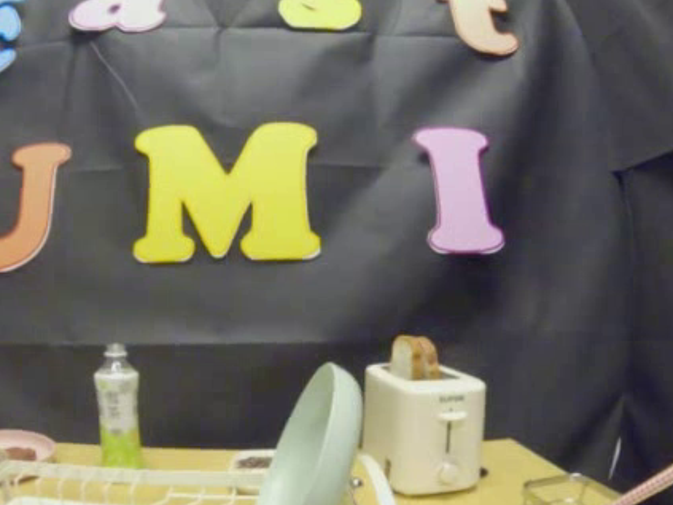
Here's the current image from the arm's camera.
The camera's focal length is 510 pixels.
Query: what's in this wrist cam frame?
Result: A table with a white toaster holding bread, a plastic bottle with green at the bottom, and a pale green dish in a white wire rack, in front of a black cloth with colorful letters.
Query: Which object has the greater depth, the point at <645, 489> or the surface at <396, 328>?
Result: The more distant is the surface at <396, 328>.
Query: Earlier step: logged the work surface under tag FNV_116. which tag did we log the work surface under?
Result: FNV_116
